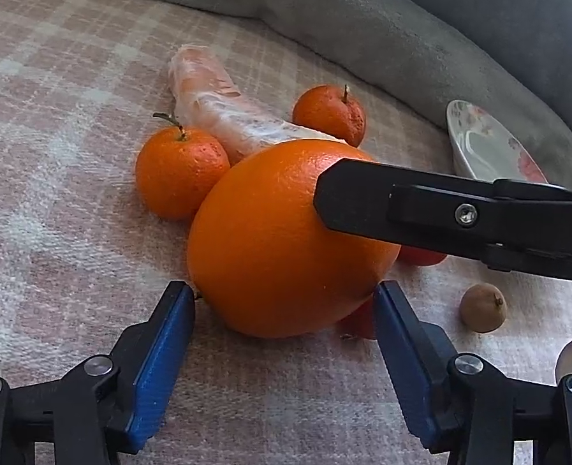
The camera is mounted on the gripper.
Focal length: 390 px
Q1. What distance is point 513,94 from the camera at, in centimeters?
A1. 32.8

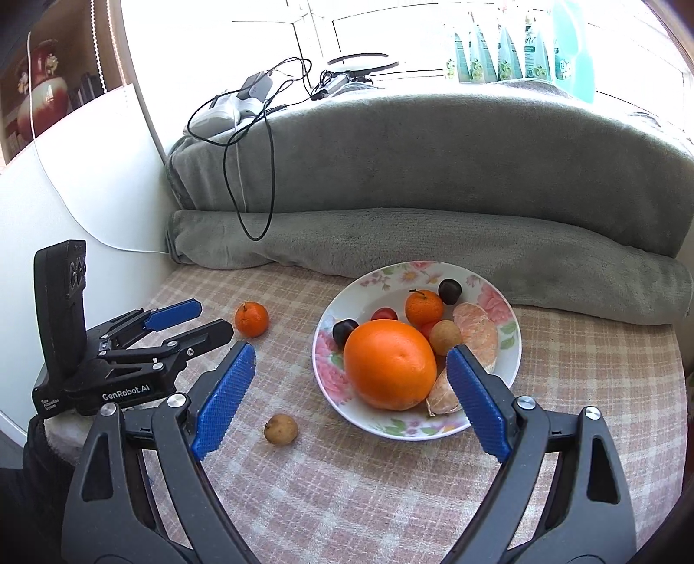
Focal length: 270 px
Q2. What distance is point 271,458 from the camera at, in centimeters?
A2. 18.3

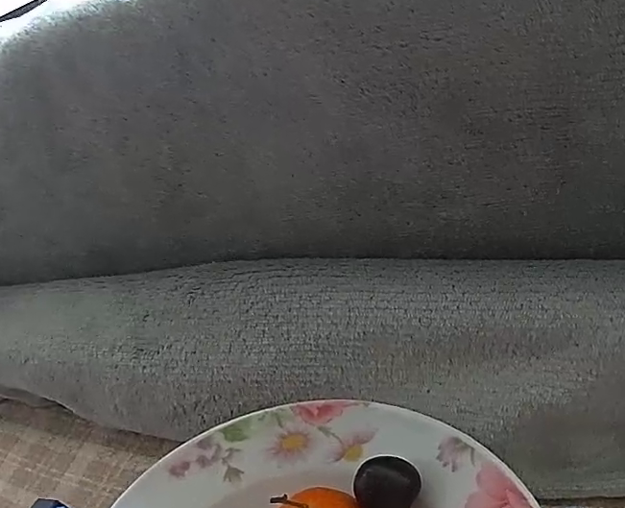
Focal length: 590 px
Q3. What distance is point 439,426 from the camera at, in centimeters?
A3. 20.5

